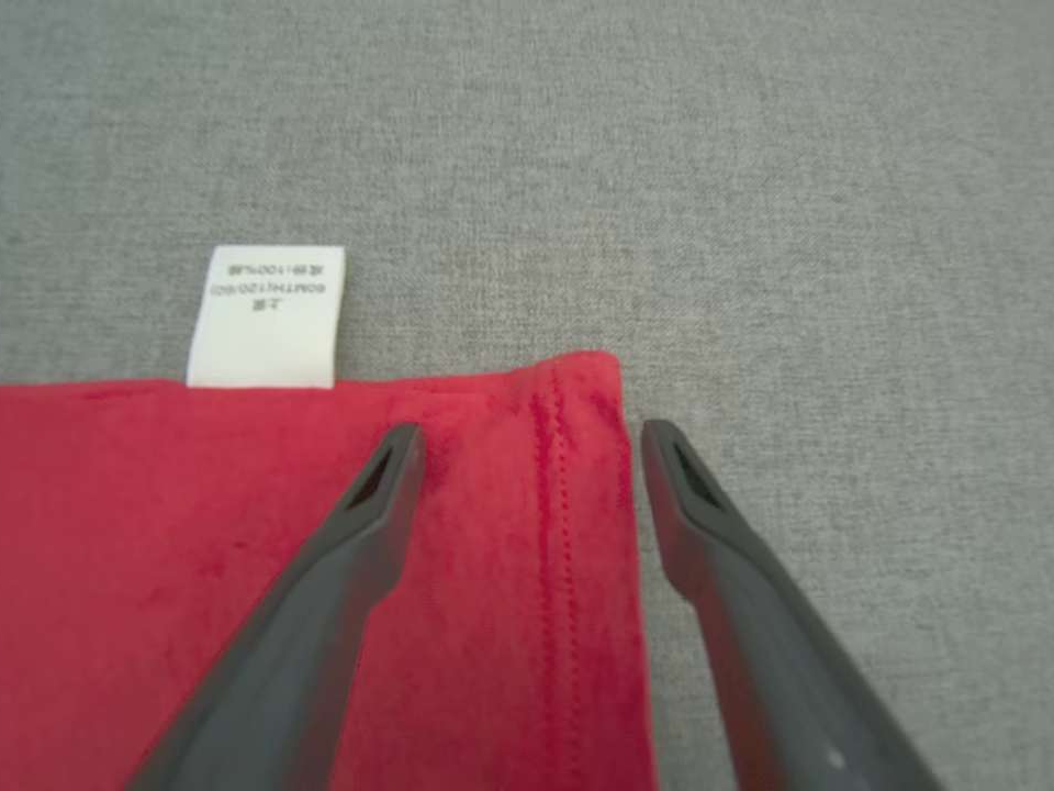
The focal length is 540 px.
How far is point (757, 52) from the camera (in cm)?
15.1
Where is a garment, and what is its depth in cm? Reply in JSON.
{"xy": [27, 550], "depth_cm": 9.3}
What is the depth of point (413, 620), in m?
0.10
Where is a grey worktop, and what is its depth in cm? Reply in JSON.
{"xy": [906, 276], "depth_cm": 13.4}
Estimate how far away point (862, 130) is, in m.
0.15
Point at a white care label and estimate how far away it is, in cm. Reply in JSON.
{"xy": [267, 318], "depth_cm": 10.5}
